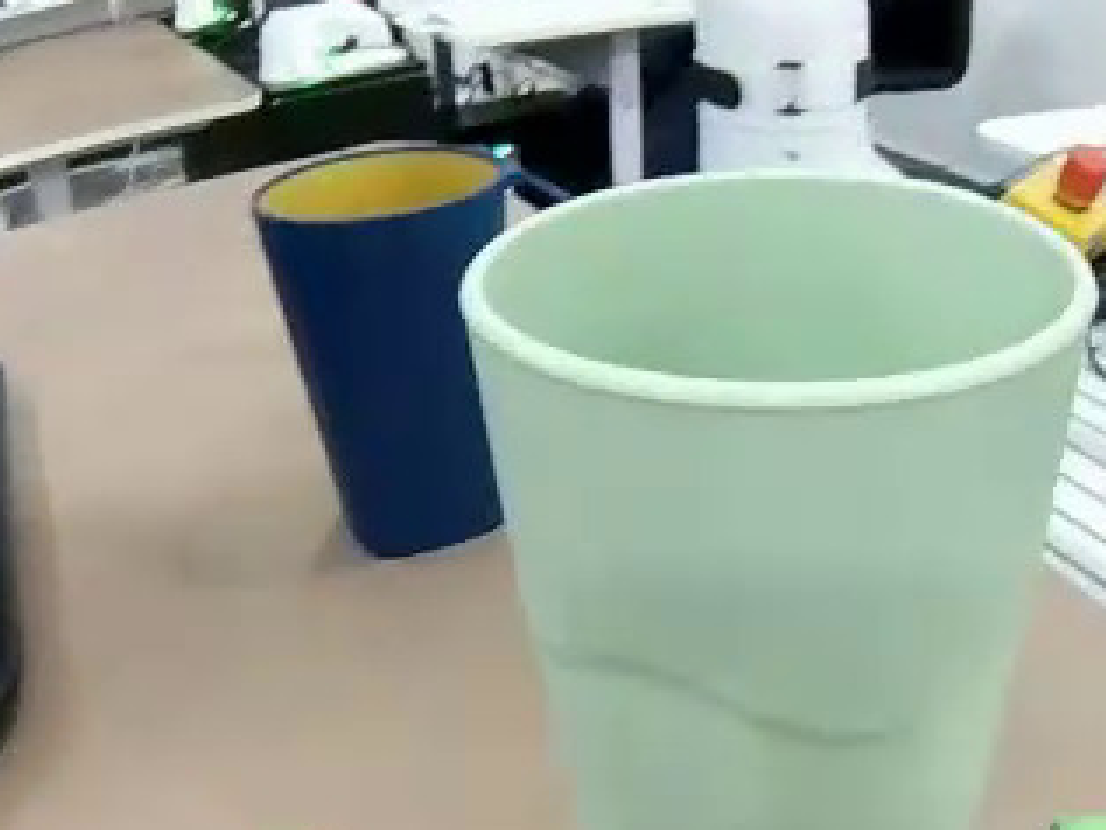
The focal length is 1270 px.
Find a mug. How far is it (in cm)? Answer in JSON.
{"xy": [393, 365], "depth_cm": 36.6}
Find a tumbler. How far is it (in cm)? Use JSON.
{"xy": [778, 663], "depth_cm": 15.8}
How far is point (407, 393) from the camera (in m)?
0.372
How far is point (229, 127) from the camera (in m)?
1.751
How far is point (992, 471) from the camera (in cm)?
14.9
